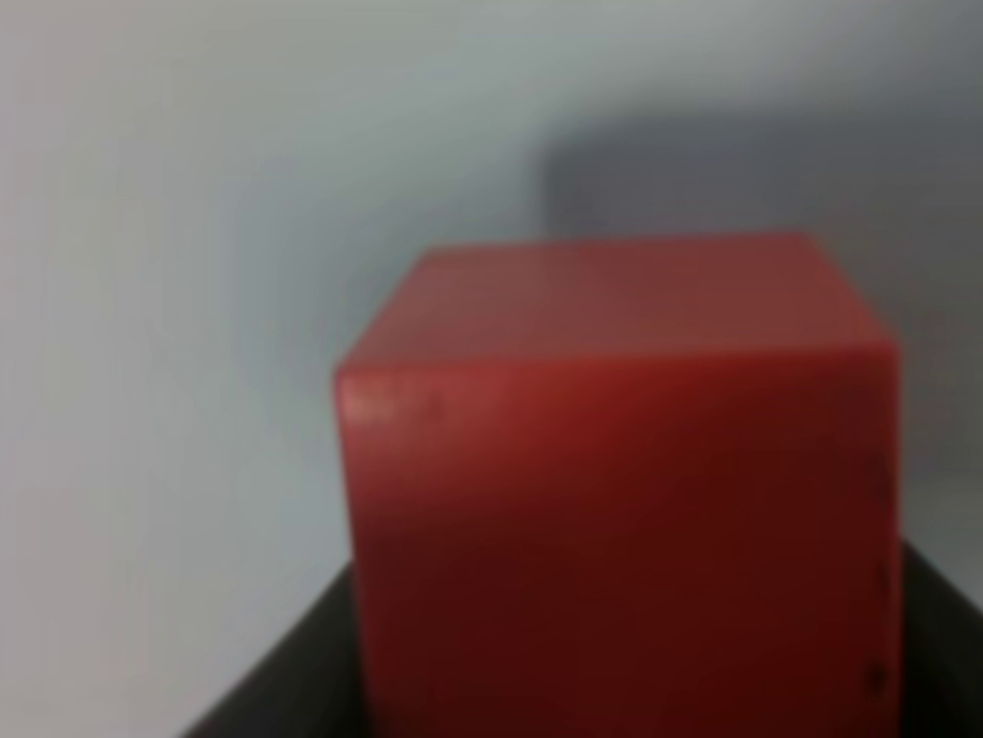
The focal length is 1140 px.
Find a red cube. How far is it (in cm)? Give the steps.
Position in the image: (622, 448)
Edge pixels: (350, 490), (896, 485)
Apparent span = √((896 − 350)² + (490 − 485)²) = 546 px
Real span ≈ 4.4 cm
Depth = focal length × real span / apparent span = 1140 × 4.4 / 546 = 9.2 cm
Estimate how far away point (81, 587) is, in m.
0.179
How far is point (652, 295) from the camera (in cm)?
10.6
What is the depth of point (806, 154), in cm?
13.7
